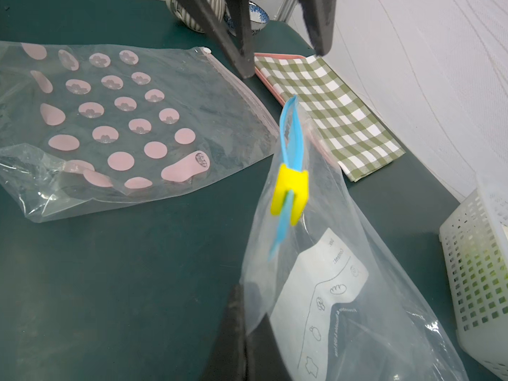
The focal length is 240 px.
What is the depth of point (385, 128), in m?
0.568
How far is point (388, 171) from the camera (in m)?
0.501
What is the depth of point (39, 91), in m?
0.277
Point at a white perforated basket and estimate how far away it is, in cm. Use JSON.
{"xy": [503, 332], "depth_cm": 26.8}
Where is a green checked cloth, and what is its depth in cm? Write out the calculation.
Location: (362, 146)
Edge pixels: (286, 59), (379, 168)
Apparent span = √((379 - 286)² + (168 - 59)²) = 143 px
Real span ≈ 32.0 cm
Depth = focal length × real span / apparent span = 240 × 32.0 / 143 = 53.7 cm
